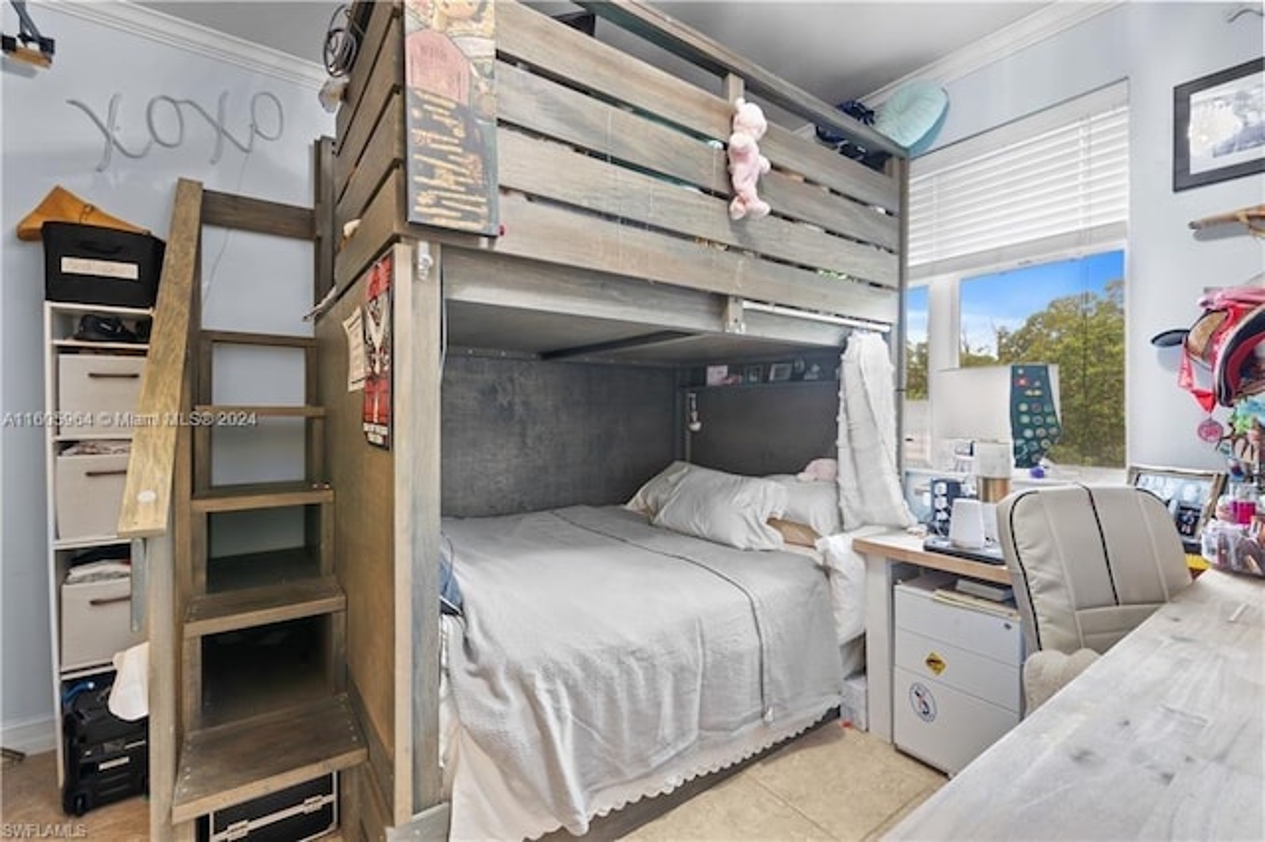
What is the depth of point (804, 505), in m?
2.467
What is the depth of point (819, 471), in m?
2.674
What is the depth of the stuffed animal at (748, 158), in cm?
182.1
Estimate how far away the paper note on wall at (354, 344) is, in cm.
164.2
